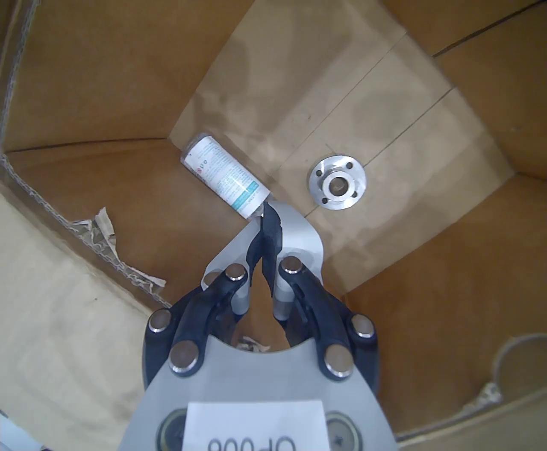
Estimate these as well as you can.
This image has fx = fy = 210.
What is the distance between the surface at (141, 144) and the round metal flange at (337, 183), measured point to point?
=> ~0.196 metres
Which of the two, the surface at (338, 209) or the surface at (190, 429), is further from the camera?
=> the surface at (338, 209)
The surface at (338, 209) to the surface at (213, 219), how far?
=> ~0.131 metres
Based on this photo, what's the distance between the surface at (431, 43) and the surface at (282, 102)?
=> ~0.130 metres
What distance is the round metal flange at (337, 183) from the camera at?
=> ~0.215 metres
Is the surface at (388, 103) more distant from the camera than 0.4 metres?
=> no
